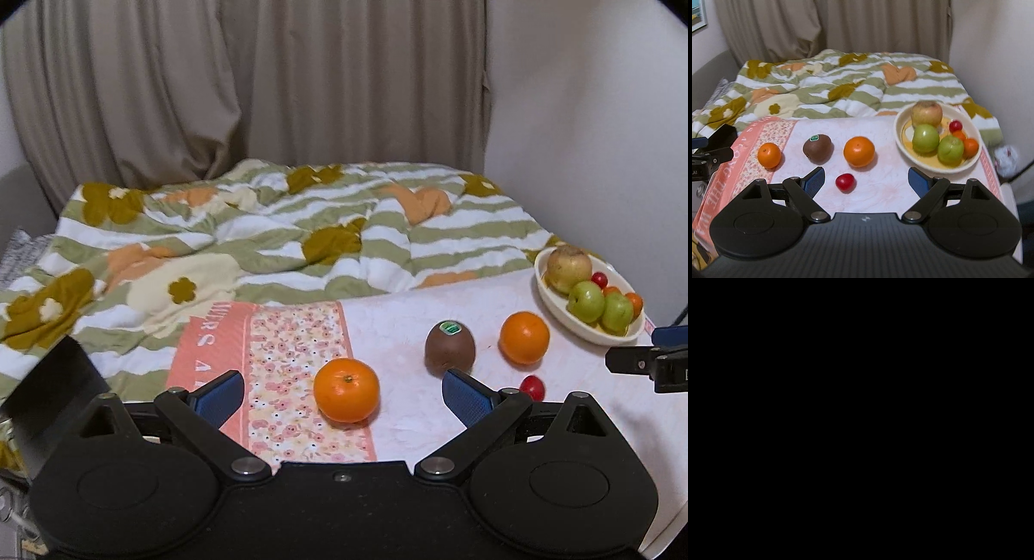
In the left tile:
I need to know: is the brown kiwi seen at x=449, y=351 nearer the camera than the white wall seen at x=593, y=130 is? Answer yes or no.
yes

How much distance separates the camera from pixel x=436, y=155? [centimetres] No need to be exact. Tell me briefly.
Measured from the camera, pixel x=436, y=155 is 145 centimetres away.

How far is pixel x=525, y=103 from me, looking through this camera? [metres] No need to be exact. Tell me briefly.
From the lens, pixel x=525, y=103 is about 0.94 metres away.

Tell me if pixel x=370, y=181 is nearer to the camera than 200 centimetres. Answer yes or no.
yes

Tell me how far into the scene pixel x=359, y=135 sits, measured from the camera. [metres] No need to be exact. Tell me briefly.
Pixel x=359, y=135 is at a depth of 1.31 metres.

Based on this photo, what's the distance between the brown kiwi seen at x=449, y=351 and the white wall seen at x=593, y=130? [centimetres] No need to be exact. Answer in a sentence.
The estimated distance from the white wall seen at x=593, y=130 to the brown kiwi seen at x=449, y=351 is 99 centimetres.

